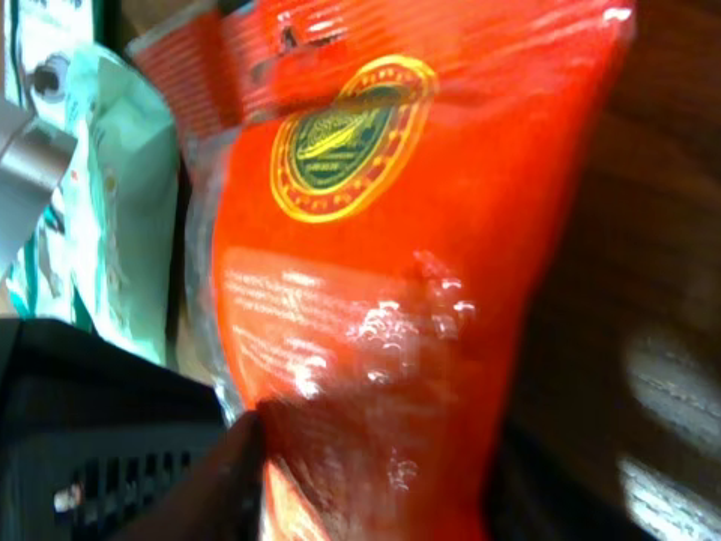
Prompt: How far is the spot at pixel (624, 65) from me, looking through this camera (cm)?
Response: 7.8 centimeters

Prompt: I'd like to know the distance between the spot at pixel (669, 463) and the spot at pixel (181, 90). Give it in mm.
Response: 152 millimeters

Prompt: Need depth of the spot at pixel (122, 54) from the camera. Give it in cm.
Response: 19.2 centimeters

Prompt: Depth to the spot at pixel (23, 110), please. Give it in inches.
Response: 4.1 inches

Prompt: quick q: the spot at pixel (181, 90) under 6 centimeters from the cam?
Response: nope

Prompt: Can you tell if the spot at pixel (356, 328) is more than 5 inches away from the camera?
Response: nope

